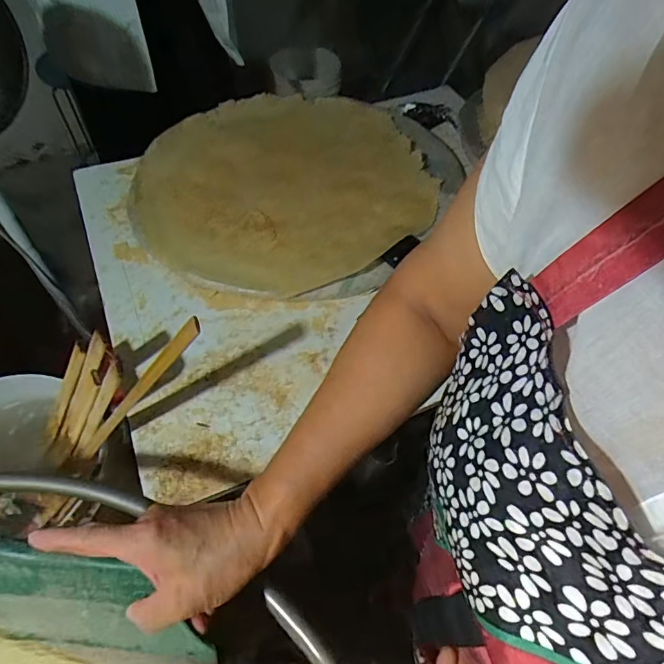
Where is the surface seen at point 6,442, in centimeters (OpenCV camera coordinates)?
(-50.4, 17.2, 73.8)

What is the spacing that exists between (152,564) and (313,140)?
94.5 centimetres

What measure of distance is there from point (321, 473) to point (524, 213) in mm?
220

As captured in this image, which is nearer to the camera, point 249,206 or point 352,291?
point 352,291

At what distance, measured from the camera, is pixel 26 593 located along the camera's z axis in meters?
0.332

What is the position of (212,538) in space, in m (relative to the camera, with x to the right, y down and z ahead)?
(-0.079, 0.137, 0.316)

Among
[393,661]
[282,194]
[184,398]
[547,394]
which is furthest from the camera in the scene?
[393,661]

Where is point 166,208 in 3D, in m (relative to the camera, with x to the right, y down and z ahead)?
(-0.327, -0.243, 0.942)

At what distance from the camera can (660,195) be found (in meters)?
0.155

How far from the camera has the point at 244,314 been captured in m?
0.807

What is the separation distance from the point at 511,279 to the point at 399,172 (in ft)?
2.758

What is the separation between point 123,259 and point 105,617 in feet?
2.229

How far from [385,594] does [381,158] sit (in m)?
1.042

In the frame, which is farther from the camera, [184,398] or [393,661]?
[393,661]

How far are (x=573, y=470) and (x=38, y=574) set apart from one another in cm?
34.2

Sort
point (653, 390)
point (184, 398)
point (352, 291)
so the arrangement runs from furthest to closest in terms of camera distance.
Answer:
point (352, 291) > point (184, 398) > point (653, 390)

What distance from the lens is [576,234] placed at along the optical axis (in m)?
0.190

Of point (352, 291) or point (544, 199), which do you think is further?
point (352, 291)

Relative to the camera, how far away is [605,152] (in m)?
0.167

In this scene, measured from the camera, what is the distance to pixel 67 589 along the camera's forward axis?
1.075ft

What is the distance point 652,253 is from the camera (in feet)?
0.511

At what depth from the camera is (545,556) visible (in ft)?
0.579

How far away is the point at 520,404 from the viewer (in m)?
0.188
